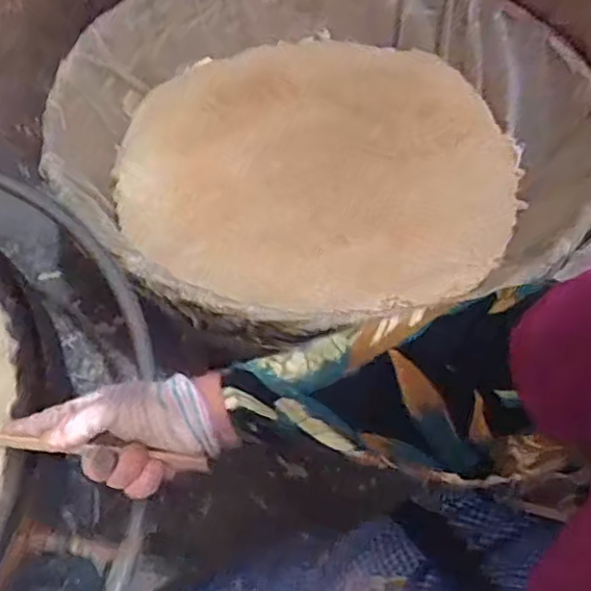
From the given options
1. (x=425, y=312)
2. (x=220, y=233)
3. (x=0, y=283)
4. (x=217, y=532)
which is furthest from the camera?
(x=217, y=532)

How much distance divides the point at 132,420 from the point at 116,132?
716mm

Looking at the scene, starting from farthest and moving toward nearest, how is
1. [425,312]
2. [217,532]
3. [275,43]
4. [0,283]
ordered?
[275,43] → [217,532] → [0,283] → [425,312]

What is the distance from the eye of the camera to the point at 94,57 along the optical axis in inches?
38.18

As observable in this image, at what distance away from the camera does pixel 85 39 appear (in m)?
0.951

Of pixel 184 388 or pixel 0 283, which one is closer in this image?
pixel 184 388

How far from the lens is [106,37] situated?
101.1 centimetres

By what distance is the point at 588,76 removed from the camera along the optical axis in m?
0.825

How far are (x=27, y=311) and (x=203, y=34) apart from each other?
28.02 inches

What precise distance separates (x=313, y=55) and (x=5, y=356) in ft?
2.474

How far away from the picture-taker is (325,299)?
833 millimetres

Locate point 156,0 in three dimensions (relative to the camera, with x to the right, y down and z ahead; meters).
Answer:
(-0.220, -0.465, 1.036)

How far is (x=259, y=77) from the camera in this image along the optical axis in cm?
107.2

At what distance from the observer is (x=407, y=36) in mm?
1052

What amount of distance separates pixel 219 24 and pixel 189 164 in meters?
0.315

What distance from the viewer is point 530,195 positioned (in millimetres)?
920

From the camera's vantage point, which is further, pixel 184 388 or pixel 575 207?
pixel 575 207

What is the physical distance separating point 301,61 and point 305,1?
124 mm

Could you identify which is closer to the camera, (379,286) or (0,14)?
(379,286)

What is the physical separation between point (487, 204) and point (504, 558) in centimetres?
56.3

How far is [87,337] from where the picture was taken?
4.066ft

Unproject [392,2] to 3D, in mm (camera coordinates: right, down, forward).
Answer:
(153, -466, 1071)

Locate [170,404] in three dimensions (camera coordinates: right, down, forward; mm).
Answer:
(-91, 79, 464)
